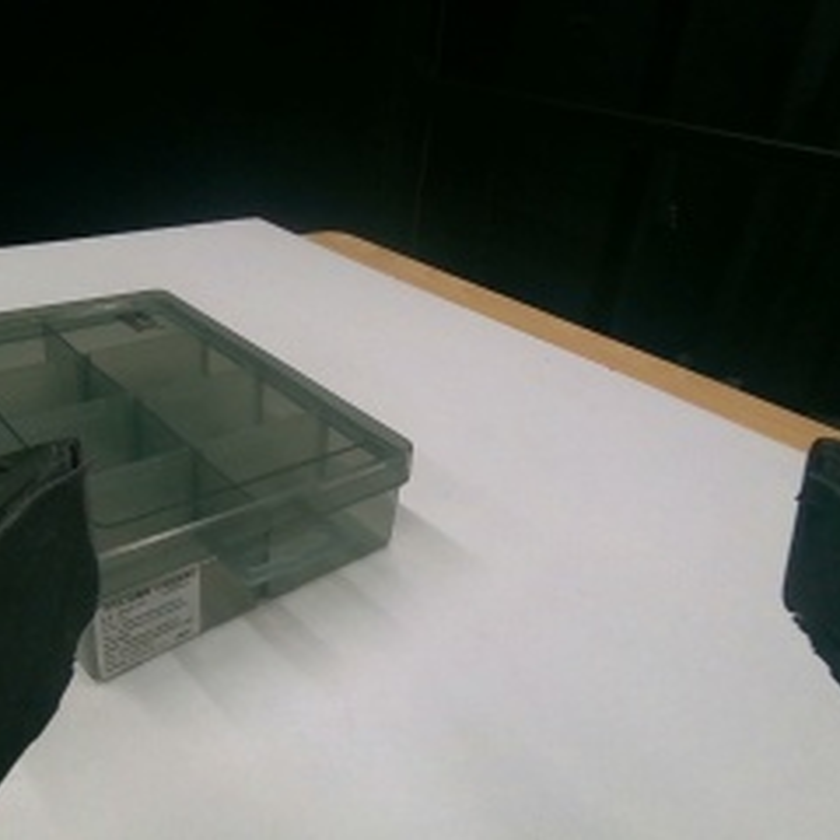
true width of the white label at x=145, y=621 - 3.3 centimetres
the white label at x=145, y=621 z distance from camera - 23.3 centimetres
